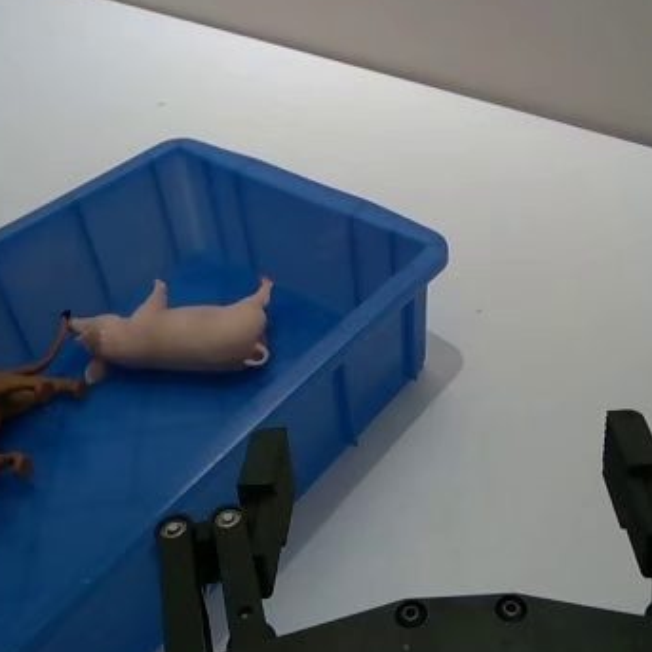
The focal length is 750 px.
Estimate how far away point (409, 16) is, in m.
0.589
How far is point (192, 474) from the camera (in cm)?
23.4
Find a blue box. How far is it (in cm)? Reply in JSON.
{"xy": [8, 599], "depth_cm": 27.6}
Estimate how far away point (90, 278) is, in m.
0.374
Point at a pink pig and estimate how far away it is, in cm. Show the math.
Position in the image: (194, 339)
Endpoints: (76, 336), (265, 318)
Span in pixels = √((265 − 76)² + (336 − 318)²) = 190 px
Actual span ≈ 8.9 cm
Distance = focal length × actual span ÷ span in pixels = 750 × 8.9 ÷ 190 = 35.1 cm
